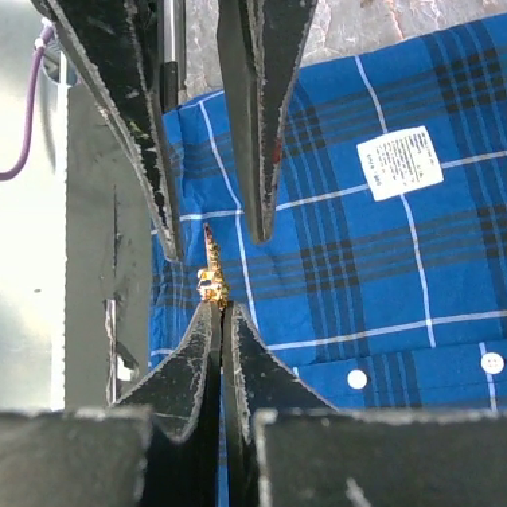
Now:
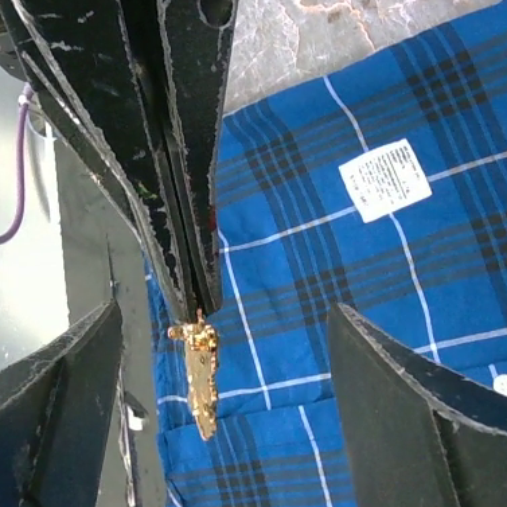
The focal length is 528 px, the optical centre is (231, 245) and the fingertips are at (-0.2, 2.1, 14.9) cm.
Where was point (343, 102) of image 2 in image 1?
[370, 83]
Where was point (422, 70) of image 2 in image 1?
[450, 62]
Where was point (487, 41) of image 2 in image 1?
out of view
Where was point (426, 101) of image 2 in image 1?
[449, 92]
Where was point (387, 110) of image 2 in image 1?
[410, 97]
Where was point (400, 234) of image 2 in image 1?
[408, 215]
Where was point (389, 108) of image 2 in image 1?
[412, 94]
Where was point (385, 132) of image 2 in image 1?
[405, 117]
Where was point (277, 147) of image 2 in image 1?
[299, 119]
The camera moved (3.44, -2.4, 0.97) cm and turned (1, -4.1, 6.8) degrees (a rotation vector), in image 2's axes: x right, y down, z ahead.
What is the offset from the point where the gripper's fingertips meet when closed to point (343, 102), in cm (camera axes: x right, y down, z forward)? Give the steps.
Same point in image 1: (370, 83)
Lens distortion: small
Without the rotation = (370, 83) rotated by (-1, 4.1, -6.8) degrees = (390, 72)
Shift in x = 390 - 343 = 47 px
Pixels from centre = 390 - 231 = 159 px
Depth = (focal length * move right - pixels from centre * move ahead) / shift = (528 * 3.44 - 159 * 0.97) / 47 = (1816.32 - 154.23) / 47 = 1662.09 / 47 = 35.4 cm
Right of the camera = (x - centre x) * depth / focal length = (343 - 231) * 35.4 / 528 = 7.5 cm
Down from the camera = (y - centre y) * depth / focal length = (102 - 245) * 35.4 / 528 = -9.6 cm
From the fingertips = (right, down, depth) - fingertips = (7.5, -9.6, 35.4) - (-0.2, 2.1, 14.9) = (7.7, -11.7, 20.5) cm
Would closing now pinch that exact spot? no
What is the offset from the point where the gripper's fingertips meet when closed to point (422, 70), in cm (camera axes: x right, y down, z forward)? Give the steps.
Same point in image 1: (450, 62)
Lens distortion: small
Without the rotation = (450, 62) rotated by (-1, 4.1, -6.8) degrees = (470, 39)
Shift in x = 470 - 422 = 48 px
Pixels from centre = 470 - 231 = 239 px
Depth = (focal length * move right - pixels from centre * move ahead) / shift = (528 * 3.44 - 239 * 0.97) / 48 = (1816.32 - 231.83) / 48 = 1584.49 / 48 = 33.0 cm
Right of the camera ~ 12.1 cm
Down from the camera ~ -11.1 cm
From the fingertips = (right, down, depth) - fingertips = (12.1, -11.1, 33.0) - (-0.2, 2.1, 14.9) = (12.3, -13.2, 18.1) cm
Would closing now pinch that exact spot? no
